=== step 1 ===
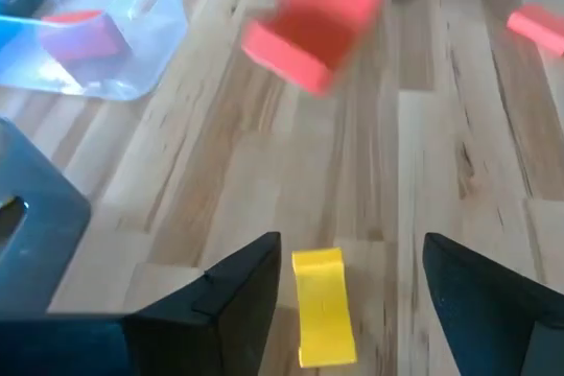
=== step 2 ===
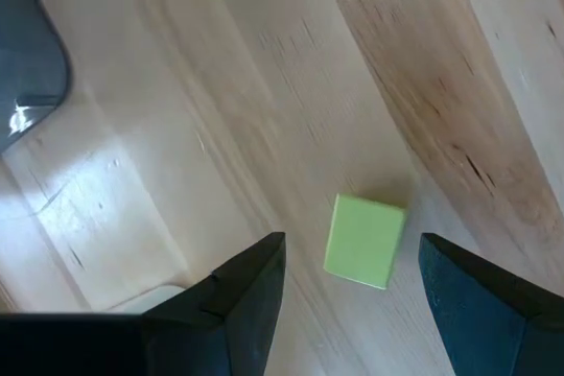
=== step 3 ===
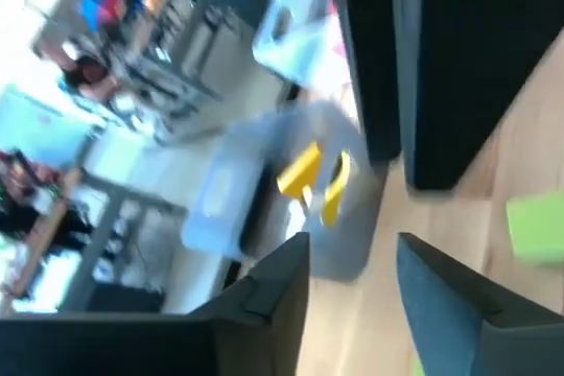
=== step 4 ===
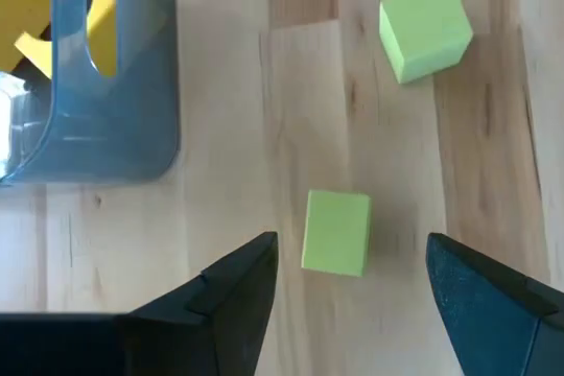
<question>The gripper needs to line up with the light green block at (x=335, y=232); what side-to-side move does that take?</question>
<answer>Left 0.7 cm</answer>
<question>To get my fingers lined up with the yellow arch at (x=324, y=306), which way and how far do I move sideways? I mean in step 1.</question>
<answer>Left 1.2 cm</answer>
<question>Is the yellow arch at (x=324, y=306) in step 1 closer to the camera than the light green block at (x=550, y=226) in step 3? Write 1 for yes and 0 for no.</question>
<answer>0</answer>
